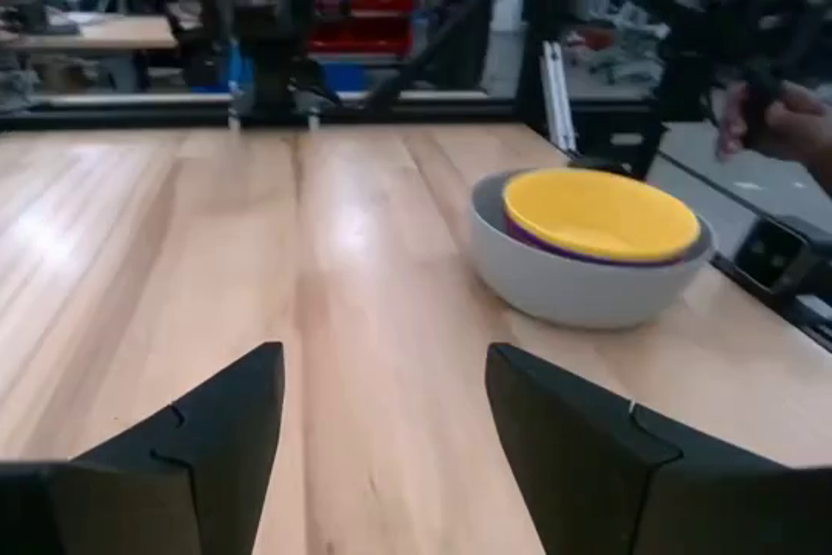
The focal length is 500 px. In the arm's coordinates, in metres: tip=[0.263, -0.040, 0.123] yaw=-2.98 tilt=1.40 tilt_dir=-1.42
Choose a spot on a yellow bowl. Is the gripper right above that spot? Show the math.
Yellow bowl: at (590, 210)
Where the gripper would land: below the image
Offset right in the image ≈ 0.173 m
Offset up in the image ≈ 0.258 m
Image right, in the arm's axes = (cos(yaw), sin(yaw)) = (cos(-2.98), sin(-2.98)) = (-0.987, -0.161)
Image up, in the arm's axes = (-sin(yaw), cos(yaw)) = (0.161, -0.987)
Move = offset right * image right + offset up * image up = 0.173 * (-0.987, -0.161) + 0.258 * (0.161, -0.987) = (-0.129, -0.282) m
New position = tip + move = (0.263, -0.040) + (-0.129, -0.282) = (0.134, -0.322) m
Distance to move = sqrt((-0.129)^2 + (-0.282)^2) = 0.310 m
Lined up (within 0.02 m)? 0.310 >= 0.02, so no
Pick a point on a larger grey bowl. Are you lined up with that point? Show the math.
Larger grey bowl: at (580, 293)
Where the gripper would land: below the image
Offset right in the image ≈ 0.134 m
Offset up in the image ≈ 0.171 m
Image right, in the arm's axes = (cos(yaw), sin(yaw)) = (cos(-2.98), sin(-2.98)) = (-0.987, -0.161)
Image up, in the arm's axes = (-sin(yaw), cos(yaw)) = (0.161, -0.987)
Move = offset right * image right + offset up * image up = 0.134 * (-0.987, -0.161) + 0.171 * (0.161, -0.987) = (-0.105, -0.190) m
New position = tip + move = (0.263, -0.040) + (-0.105, -0.190) = (0.158, -0.230) m
Distance to move = sqrt((-0.105)^2 + (-0.190)^2) = 0.217 m
Lined up (within 0.02 m)? 0.217 >= 0.02, so no
